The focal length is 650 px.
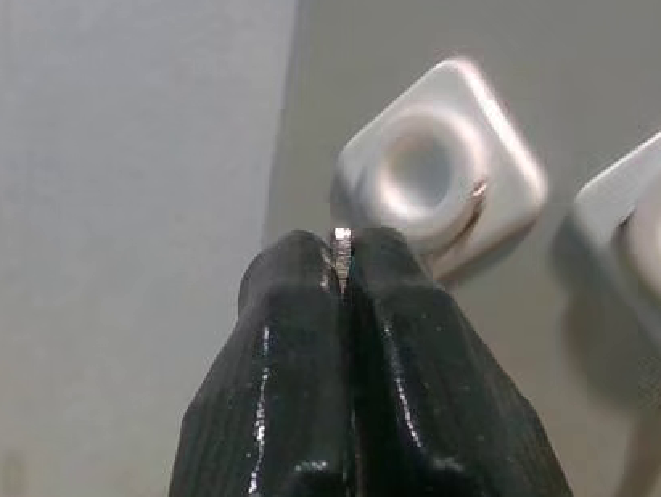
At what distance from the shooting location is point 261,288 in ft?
0.259

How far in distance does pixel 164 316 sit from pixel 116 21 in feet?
0.352

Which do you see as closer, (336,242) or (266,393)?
(266,393)

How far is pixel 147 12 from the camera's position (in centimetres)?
21.4

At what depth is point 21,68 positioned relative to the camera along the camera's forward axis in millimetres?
275

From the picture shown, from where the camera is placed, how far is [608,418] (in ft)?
0.379

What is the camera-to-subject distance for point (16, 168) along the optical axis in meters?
0.279

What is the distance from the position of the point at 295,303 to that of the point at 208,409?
16mm

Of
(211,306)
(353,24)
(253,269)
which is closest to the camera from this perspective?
(253,269)

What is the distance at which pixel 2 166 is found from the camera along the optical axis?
0.949 feet

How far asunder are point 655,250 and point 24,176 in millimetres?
250

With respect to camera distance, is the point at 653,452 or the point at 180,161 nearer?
the point at 653,452

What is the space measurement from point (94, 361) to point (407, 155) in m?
0.154

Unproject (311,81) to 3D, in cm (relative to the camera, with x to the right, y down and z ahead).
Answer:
(-0.5, -4.3, 16.5)

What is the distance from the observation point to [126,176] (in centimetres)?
22.1

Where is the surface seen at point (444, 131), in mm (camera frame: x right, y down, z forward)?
(22, -23, 130)

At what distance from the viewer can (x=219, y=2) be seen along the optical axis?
0.189 metres

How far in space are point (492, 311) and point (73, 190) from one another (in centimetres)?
17.8

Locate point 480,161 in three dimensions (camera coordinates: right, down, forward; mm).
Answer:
(28, -17, 126)

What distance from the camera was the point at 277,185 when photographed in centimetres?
17.2

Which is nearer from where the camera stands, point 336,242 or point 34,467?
point 336,242

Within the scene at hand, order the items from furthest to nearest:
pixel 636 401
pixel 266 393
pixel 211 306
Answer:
pixel 211 306 > pixel 636 401 > pixel 266 393
